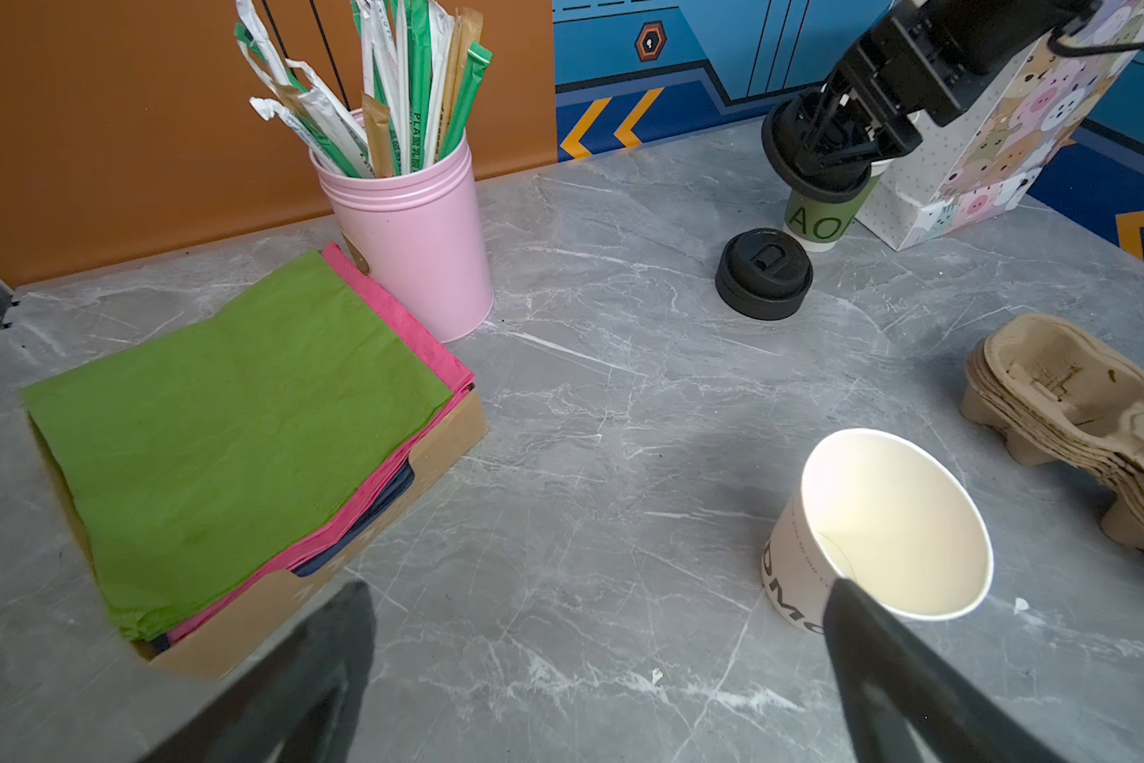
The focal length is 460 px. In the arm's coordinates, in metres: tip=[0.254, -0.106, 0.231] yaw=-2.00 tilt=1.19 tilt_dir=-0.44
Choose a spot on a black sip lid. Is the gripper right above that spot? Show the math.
Black sip lid: at (790, 167)
Spot straight below the gripper: (581, 717)
Error right in the image ≈ 0.146 m
Error up in the image ≈ 0.292 m
Image right, in the arm's axes = (cos(yaw), sin(yaw)) = (cos(-2.00), sin(-2.00)) = (-0.416, -0.909)
Image up, in the arm's axes = (-sin(yaw), cos(yaw)) = (0.909, -0.416)
Move = error right × image right + error up × image up = 0.146 × (-0.416, -0.909) + 0.292 × (0.909, -0.416) = (0.205, -0.254) m
New position = tip + move = (0.254, -0.106) + (0.205, -0.254) = (0.459, -0.360) m
Distance to move = √(0.205² + (-0.254)²) = 0.326 m
Lined up (within 0.02 m)? 0.326 ≥ 0.02, so no
